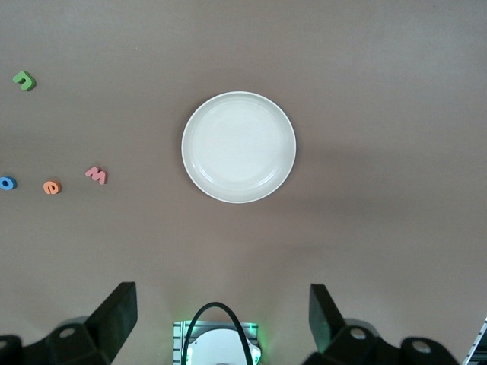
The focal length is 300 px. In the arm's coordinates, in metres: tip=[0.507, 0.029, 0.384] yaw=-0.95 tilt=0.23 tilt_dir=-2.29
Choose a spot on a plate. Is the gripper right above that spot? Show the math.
Plate: at (239, 140)
Spot straight below the gripper: (225, 145)
Error right in the picture: about 0.025 m
Error up in the picture: about 0.009 m
Picture right, in the arm's axes = (cos(yaw), sin(yaw)) = (cos(-0.95), sin(-0.95)) = (0.582, -0.813)
Picture up, in the arm's axes = (-sin(yaw), cos(yaw)) = (0.813, 0.582)
Move = error right * picture right + error up * picture up = 0.025 * (0.582, -0.813) + 0.009 * (0.813, 0.582) = (0.022, -0.015) m
New position = tip + move = (0.507, 0.029) + (0.022, -0.015) = (0.529, 0.014) m
Distance to move = sqrt(0.022^2 + (-0.015)^2) = 0.027 m
Lined up (within 0.02 m)? 0.027 >= 0.02, so no
